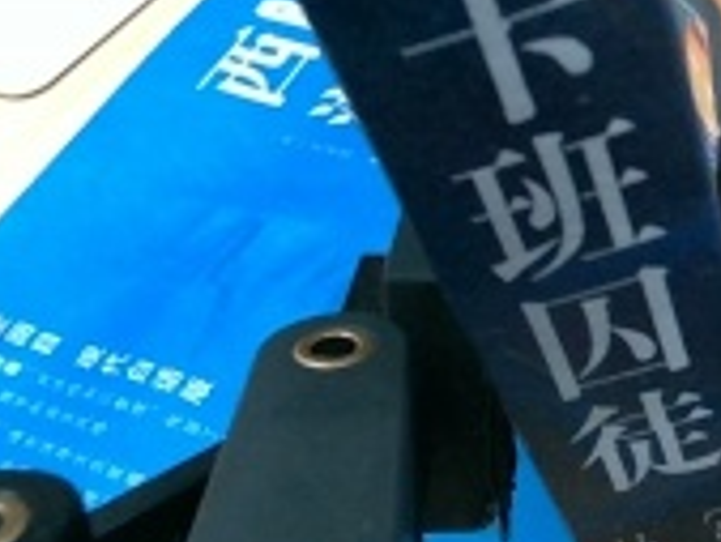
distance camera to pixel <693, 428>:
70 mm.
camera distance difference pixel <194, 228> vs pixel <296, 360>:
135 mm.
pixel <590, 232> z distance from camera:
59 mm.
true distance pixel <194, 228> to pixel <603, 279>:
160 mm.
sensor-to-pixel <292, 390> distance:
74 mm.
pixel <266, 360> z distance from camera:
78 mm.
